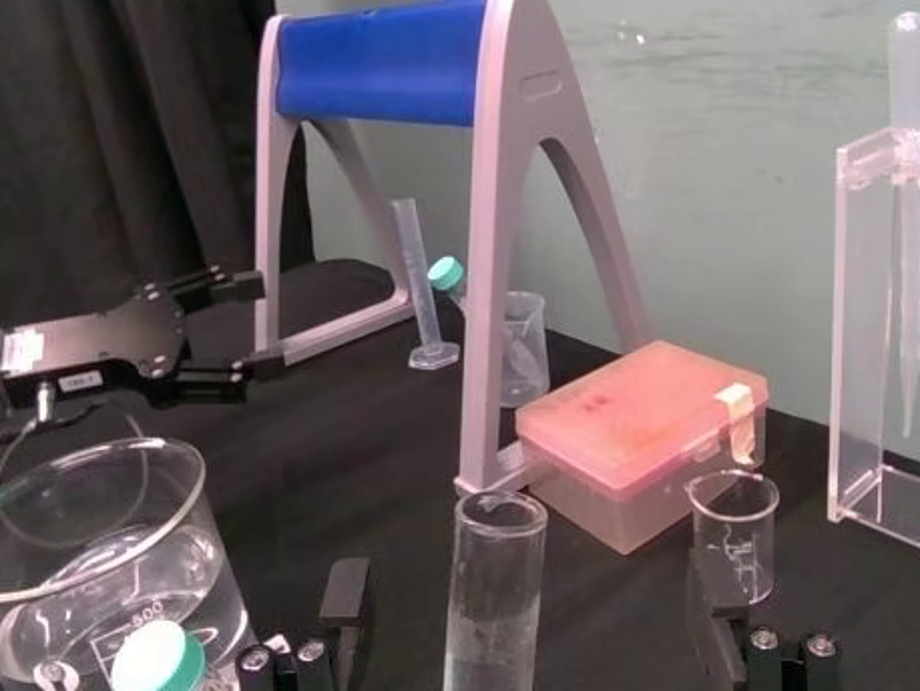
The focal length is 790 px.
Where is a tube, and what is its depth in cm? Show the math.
Location: (493, 611)
Edges: (446, 620), (536, 627)
Size in pixels = √((536 − 446)² + (627 − 620)²) = 90 px
True size ≈ 1.7 cm
Distance = focal length × true size ÷ size in pixels = 790 × 1.7 ÷ 90 = 14.9 cm
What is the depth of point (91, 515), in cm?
33.6
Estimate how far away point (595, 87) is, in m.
0.893
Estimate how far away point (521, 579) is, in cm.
14.6
